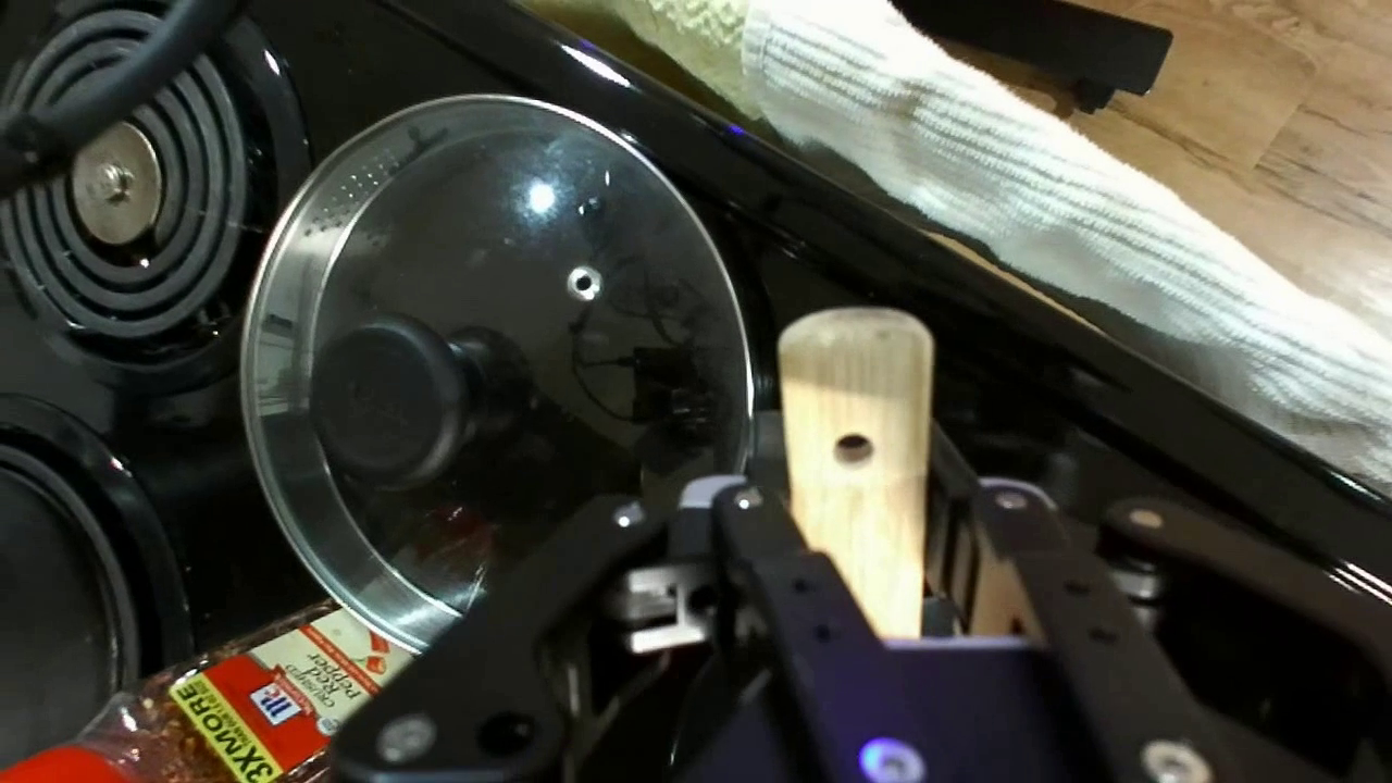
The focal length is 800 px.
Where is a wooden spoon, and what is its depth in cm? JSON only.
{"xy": [859, 522], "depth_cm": 15.3}
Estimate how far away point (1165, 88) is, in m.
1.062
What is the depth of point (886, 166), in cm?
36.1
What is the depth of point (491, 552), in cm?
30.8
